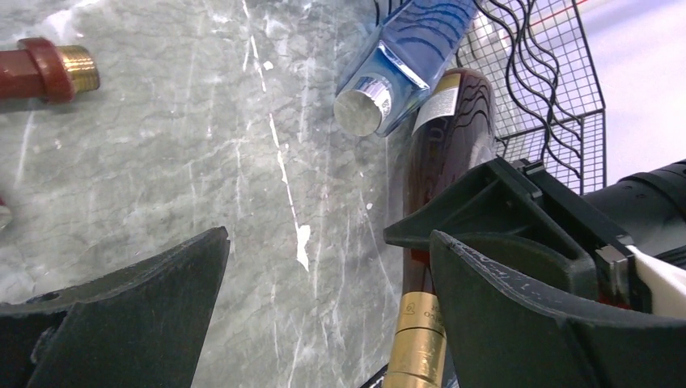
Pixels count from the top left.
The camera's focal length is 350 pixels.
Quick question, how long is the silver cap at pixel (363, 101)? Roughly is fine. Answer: About 42 mm, I think.
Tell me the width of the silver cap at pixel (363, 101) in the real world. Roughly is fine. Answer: Maybe 29 mm.
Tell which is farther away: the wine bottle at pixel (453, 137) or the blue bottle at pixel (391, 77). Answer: The wine bottle sits farther back.
